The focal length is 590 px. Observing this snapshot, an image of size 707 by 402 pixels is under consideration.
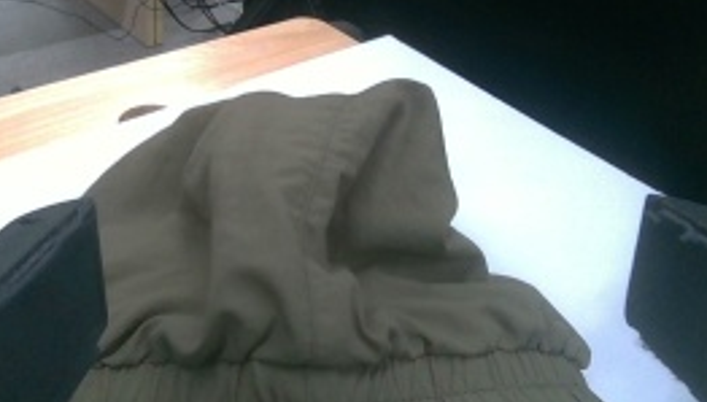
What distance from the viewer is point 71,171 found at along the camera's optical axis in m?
0.34

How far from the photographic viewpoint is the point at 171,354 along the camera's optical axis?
162 millimetres

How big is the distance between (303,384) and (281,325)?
0.02 m

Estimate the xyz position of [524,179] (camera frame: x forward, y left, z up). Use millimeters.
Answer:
(433, -122, 16)

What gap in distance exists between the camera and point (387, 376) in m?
0.17

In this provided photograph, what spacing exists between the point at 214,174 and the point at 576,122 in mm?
937

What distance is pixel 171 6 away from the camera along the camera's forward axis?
1590mm

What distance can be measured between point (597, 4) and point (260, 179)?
0.92 m

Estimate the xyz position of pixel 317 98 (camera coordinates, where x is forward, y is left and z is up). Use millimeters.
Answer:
(226, 15, 40)

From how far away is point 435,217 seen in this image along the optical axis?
213 mm

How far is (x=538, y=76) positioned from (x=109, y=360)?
1.01 m

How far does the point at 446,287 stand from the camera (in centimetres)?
21.4

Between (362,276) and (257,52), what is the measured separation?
1.192 ft

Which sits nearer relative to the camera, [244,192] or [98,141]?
[244,192]

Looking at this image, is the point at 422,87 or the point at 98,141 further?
the point at 98,141

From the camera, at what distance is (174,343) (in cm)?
15.8

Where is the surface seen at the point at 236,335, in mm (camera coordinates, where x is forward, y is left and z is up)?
(153, 31, -36)

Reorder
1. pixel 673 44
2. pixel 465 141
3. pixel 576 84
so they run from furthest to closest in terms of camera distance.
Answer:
pixel 576 84, pixel 673 44, pixel 465 141

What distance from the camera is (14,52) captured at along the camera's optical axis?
4.778 ft

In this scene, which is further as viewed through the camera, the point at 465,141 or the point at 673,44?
the point at 673,44

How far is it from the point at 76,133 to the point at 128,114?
42mm

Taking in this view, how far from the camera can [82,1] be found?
173.8 centimetres

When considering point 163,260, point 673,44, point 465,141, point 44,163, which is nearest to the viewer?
point 163,260
